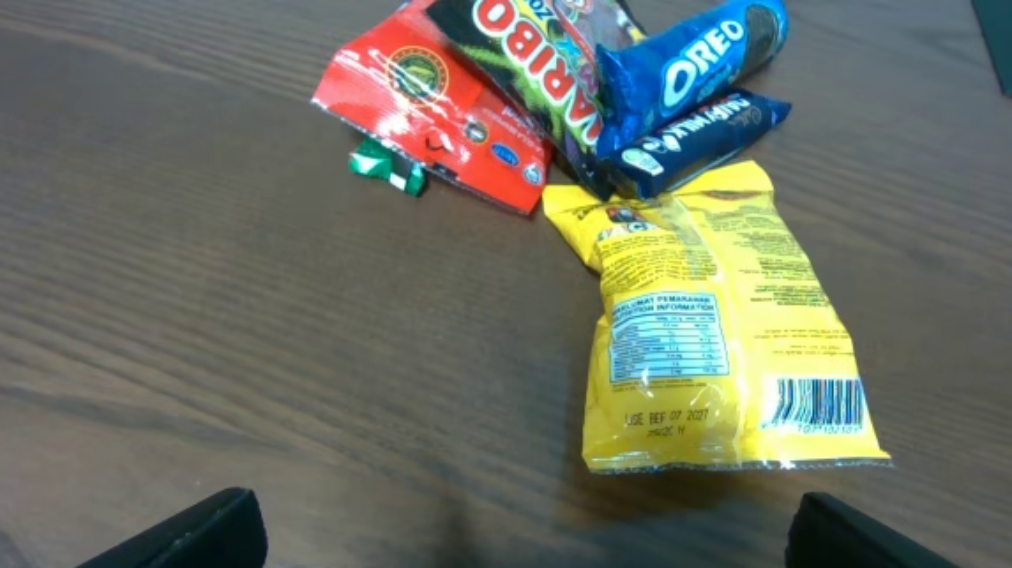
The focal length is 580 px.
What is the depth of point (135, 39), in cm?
33.6
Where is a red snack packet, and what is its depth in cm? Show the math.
Location: (398, 87)
Edge pixels: (353, 40), (550, 154)
Size in pixels = √((550 − 353)² + (154 − 40)²) = 228 px
Actual size ≈ 10.5 cm
Depth = focal length × actual size / size in pixels = 580 × 10.5 / 228 = 26.7 cm
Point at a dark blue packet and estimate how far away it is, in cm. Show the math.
Location: (700, 142)
Edge pixels: (687, 116), (713, 166)
Size in pixels = √((713 − 687)² + (166 − 116)²) = 56 px
Actual size ≈ 2.9 cm
Depth = focal length × actual size / size in pixels = 580 × 2.9 / 56 = 30.0 cm
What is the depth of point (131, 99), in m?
0.31
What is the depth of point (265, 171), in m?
0.28
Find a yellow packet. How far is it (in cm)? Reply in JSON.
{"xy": [726, 387], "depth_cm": 19.3}
